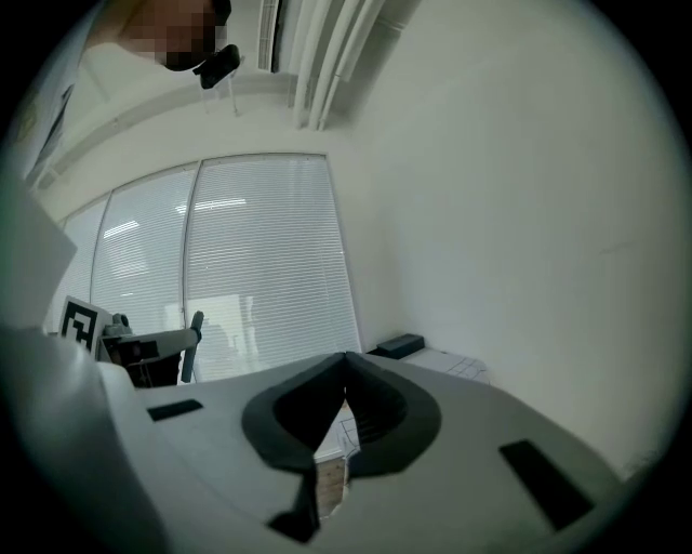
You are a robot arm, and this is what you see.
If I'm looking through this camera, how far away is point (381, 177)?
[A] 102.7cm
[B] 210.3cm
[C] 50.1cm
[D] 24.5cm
[A]
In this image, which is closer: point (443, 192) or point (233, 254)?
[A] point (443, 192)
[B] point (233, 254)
[A]
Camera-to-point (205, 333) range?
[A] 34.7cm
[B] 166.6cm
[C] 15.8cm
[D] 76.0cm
[D]
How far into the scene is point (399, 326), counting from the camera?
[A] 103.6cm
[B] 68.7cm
[A]
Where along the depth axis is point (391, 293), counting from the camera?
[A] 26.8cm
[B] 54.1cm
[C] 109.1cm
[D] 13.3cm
[C]
